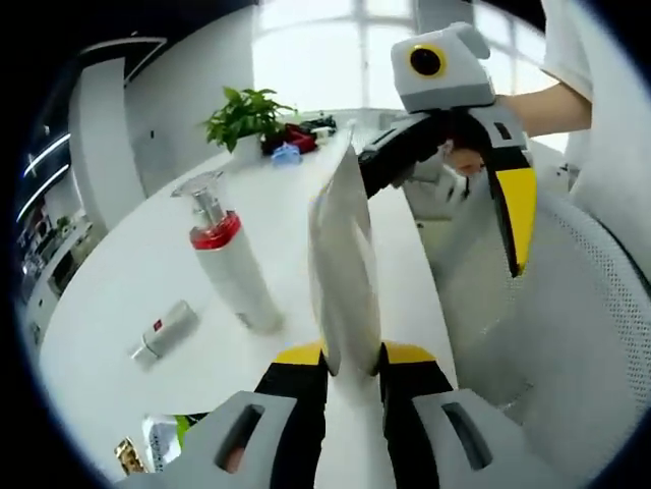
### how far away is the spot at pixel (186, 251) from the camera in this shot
About 33.7 cm.

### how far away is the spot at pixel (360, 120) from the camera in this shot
About 181.7 cm.

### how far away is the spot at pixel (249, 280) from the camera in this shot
About 16.8 cm.

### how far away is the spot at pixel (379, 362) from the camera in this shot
About 9.7 cm.

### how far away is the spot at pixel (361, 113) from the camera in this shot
About 179.7 cm.

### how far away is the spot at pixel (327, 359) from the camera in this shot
About 9.0 cm.

